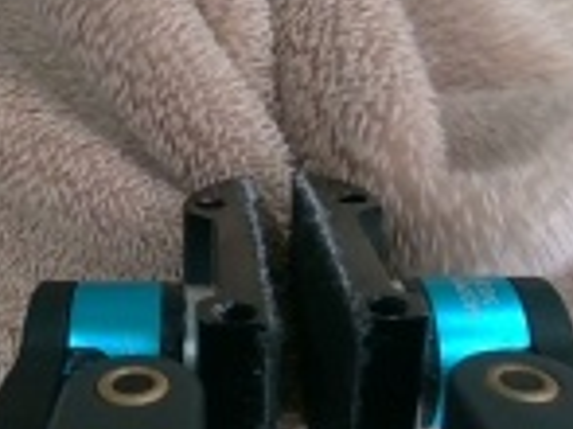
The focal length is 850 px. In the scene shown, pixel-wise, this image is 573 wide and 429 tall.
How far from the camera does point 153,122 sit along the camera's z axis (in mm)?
125

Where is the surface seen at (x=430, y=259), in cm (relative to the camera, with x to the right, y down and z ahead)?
(1.9, 0.6, 11.9)

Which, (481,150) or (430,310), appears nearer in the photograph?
(430,310)

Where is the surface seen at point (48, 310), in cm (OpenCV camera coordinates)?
(-2.3, 0.9, 8.1)

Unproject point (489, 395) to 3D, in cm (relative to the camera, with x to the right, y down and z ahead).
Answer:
(1.6, 1.5, 7.1)

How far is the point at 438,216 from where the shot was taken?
120 mm

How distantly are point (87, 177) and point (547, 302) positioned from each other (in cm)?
7.0

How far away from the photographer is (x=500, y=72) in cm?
15.9

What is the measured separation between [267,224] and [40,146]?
0.04m

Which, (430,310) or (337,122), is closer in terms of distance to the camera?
(430,310)

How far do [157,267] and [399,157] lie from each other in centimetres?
3.8

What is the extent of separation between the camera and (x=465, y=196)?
120mm

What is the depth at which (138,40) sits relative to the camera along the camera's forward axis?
0.12m

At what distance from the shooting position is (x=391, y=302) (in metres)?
0.08

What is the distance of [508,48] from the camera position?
0.16m

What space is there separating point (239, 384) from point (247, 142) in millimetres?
52

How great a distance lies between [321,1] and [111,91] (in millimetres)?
37

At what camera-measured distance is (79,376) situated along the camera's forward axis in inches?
2.75

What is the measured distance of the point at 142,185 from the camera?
126 mm

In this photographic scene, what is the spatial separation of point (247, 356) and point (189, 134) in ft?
0.17
